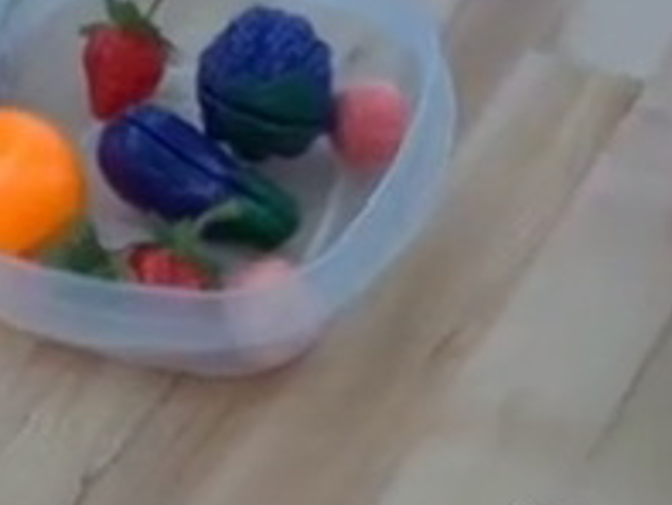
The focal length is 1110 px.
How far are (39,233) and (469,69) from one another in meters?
0.187

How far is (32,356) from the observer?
1.184 ft

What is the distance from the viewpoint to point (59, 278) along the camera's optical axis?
1.027 ft

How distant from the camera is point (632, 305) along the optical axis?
1.234ft

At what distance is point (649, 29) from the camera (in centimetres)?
46.6

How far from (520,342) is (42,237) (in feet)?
0.507

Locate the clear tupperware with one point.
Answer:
(172, 148)

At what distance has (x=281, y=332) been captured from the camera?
0.320 m

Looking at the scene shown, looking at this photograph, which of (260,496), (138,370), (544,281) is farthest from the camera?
(544,281)

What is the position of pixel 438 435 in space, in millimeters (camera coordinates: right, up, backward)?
(29, -55, -343)

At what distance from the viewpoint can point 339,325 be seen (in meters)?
0.370

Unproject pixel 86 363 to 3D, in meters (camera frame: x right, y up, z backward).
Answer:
(-0.083, -0.036, -0.360)

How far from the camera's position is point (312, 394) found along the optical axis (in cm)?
35.2

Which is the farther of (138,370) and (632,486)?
(138,370)

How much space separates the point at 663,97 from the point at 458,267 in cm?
10.9

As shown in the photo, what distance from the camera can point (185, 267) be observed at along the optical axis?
340 mm

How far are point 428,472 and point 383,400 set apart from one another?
1.10 inches
